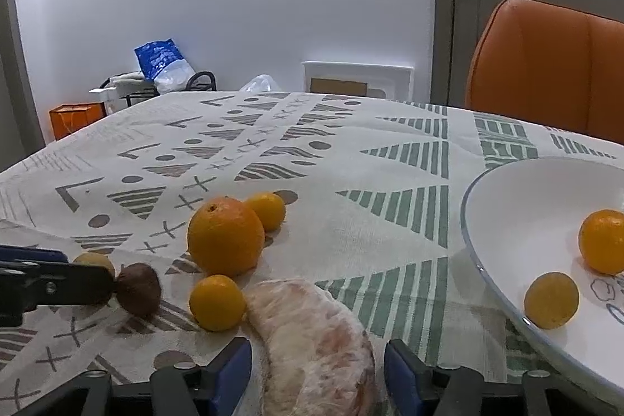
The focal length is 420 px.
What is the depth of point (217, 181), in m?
0.289
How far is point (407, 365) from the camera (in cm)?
10.9
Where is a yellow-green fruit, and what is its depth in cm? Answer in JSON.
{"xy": [553, 296], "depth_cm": 16.1}
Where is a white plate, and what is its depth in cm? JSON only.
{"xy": [525, 210], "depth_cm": 22.5}
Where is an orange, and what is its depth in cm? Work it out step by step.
Position in the image: (225, 233)
Edges: (187, 232), (264, 240)
Span in the image = √((264 - 187)² + (240 - 232)²) = 77 px
Actual span ≈ 4.1 cm
Depth = focal length · actual span / span in the image = 420 · 4.1 / 77 = 22.4 cm
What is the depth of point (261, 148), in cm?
35.1
